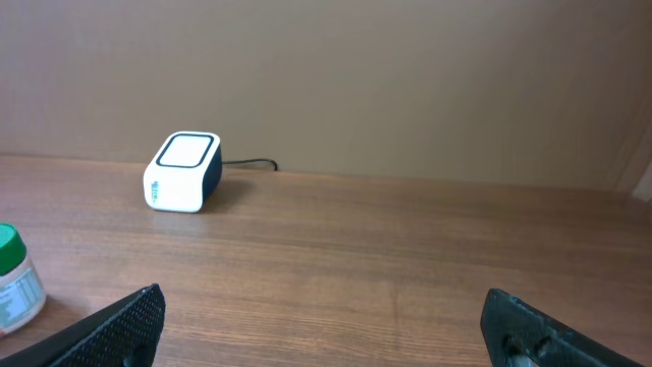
The estimated depth of pixel (x=507, y=199) from the camera is 57.9 cm.
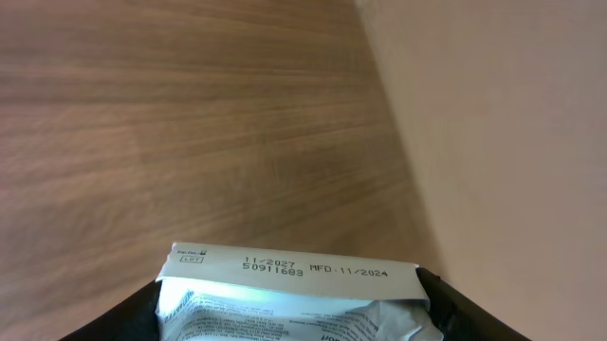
The estimated depth of pixel (x=496, y=301) from the camera is 34.8 cm.
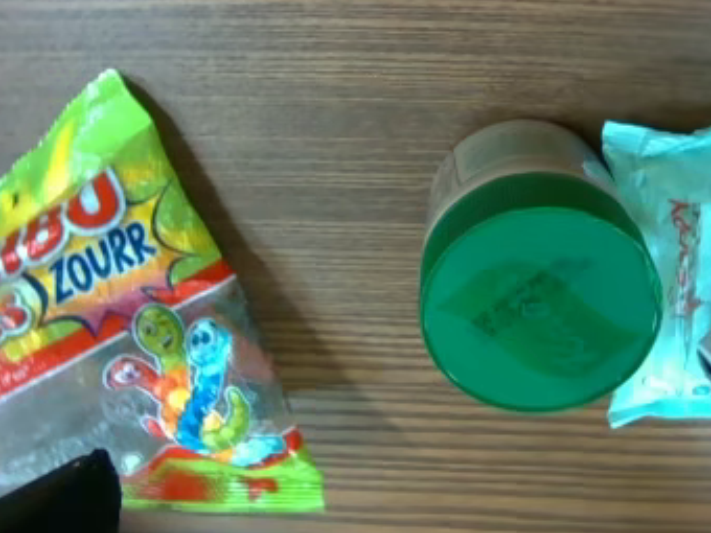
The estimated depth of pixel (x=88, y=427) from the camera is 26.4 cm.
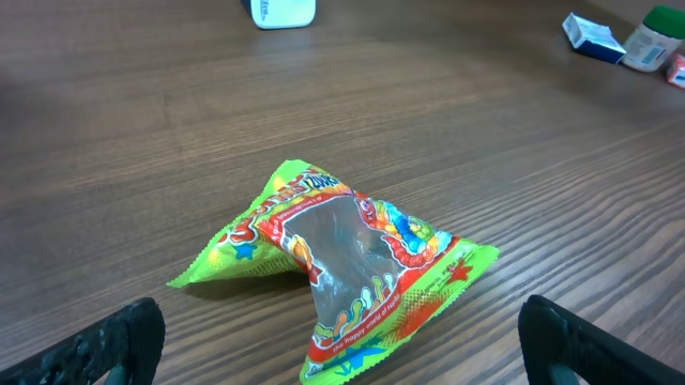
The estimated depth of pixel (x=105, y=31) from the camera is 39.1 cm.
